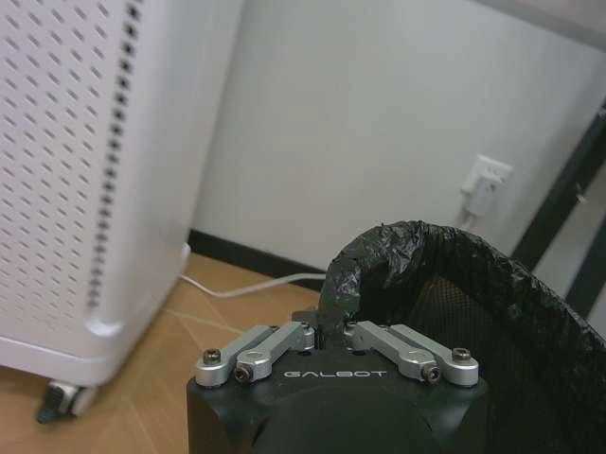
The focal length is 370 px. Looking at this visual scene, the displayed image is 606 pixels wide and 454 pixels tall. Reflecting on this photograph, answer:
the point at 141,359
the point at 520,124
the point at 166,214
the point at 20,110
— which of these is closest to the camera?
the point at 20,110

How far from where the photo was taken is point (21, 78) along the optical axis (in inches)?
12.32

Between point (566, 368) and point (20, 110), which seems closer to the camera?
point (566, 368)

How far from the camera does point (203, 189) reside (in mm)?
851

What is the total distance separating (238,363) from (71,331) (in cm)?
35.4

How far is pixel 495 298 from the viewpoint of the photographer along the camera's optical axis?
301mm

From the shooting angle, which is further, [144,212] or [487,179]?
[487,179]

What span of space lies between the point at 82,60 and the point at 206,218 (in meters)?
0.58

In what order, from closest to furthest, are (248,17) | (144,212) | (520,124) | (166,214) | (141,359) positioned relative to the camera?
1. (144,212)
2. (166,214)
3. (141,359)
4. (248,17)
5. (520,124)

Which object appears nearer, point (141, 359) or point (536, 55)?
point (141, 359)

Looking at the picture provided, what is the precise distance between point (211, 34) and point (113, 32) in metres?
0.15

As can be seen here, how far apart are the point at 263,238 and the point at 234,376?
0.75 m

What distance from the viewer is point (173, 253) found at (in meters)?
0.60

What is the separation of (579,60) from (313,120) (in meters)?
0.54

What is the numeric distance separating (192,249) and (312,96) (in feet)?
1.48

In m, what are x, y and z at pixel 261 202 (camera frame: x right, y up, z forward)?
(-0.098, 0.068, 0.860)

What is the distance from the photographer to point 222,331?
2.282ft

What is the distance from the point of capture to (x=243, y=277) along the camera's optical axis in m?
0.88

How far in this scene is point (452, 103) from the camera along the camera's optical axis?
2.512ft

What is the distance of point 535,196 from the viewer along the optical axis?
830mm

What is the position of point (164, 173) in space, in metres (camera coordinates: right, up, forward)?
(-0.156, 0.066, 0.414)

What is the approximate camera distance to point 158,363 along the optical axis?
1.908 feet

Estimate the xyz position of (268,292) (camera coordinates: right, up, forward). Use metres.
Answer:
(-0.084, -0.139, 0.865)
